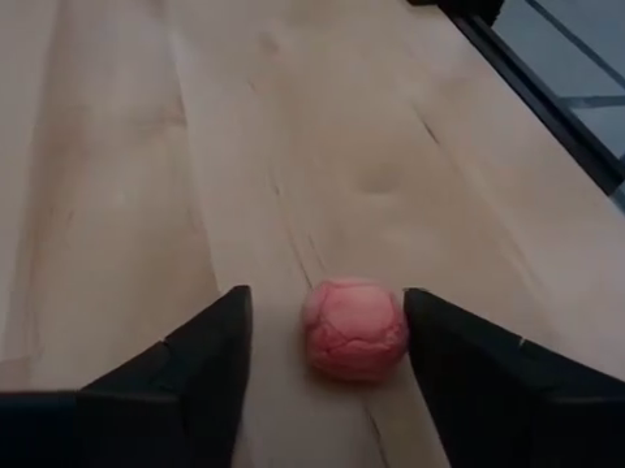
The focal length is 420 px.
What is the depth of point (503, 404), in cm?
6.4
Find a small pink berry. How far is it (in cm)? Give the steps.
Pixel: (354, 329)
Edge pixels: (304, 330), (408, 330)
Size in the image = 408 - 304 = 104 px
Actual size ~ 2.5 cm
Distance from the camera = focal length * actual size / size in the image = 420 * 2.5 / 104 = 10.1 cm
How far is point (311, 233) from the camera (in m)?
0.138
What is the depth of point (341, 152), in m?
0.165
